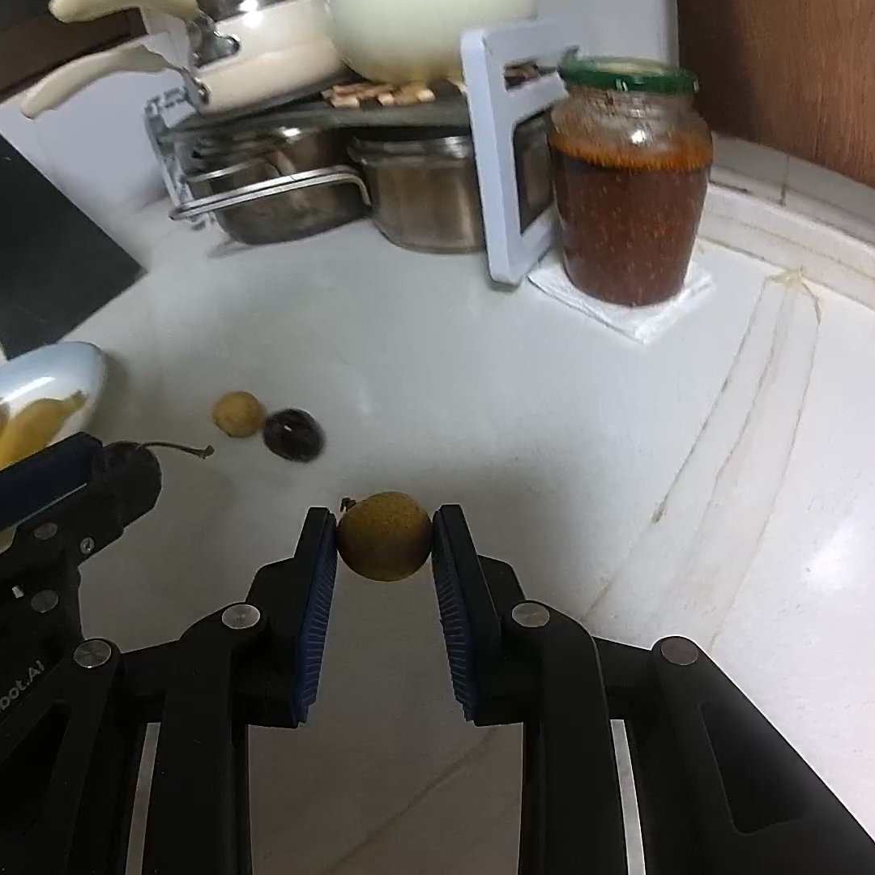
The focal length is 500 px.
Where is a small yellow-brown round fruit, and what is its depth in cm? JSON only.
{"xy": [386, 532], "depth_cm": 11.0}
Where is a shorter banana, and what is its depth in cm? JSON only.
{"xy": [35, 426], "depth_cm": 28.4}
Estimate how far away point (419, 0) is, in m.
0.24
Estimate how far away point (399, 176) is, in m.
0.34
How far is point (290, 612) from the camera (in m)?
0.08
